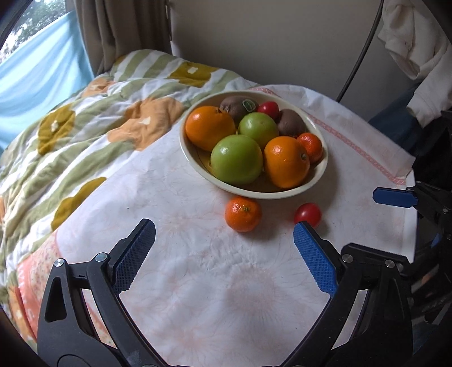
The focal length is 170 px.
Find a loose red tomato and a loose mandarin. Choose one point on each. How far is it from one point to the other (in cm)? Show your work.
Loose red tomato: at (308, 214), depth: about 16.4 cm
Loose mandarin: at (242, 214), depth: about 15.6 cm
Offset across the image: about 7.1 cm
Depth offset = 16.4 - 15.6 = 0.8 cm
Straight-line distance = sqrt(offset across the image^2 + depth offset^2) = sqrt(7.1^2 + 0.8^2) = 7.1 cm
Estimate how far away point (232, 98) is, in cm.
23.2
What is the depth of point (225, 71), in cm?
65.4
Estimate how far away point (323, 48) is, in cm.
52.0
